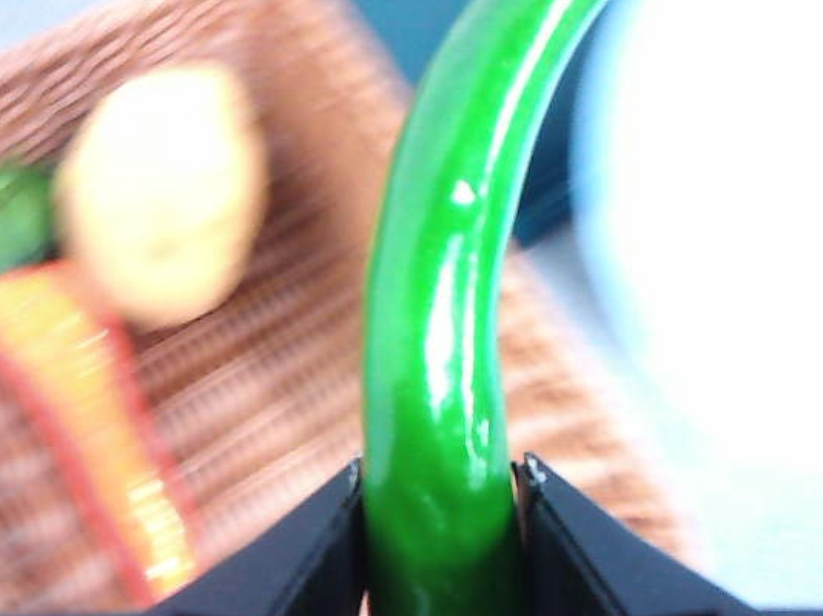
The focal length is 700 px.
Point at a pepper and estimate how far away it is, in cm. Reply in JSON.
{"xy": [450, 613], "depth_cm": 9.7}
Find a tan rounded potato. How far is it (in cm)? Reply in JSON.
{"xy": [162, 177], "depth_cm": 23.5}
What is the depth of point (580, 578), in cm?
9.0
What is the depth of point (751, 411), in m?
0.32
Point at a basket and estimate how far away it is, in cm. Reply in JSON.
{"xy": [251, 385], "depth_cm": 28.1}
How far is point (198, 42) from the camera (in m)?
0.27
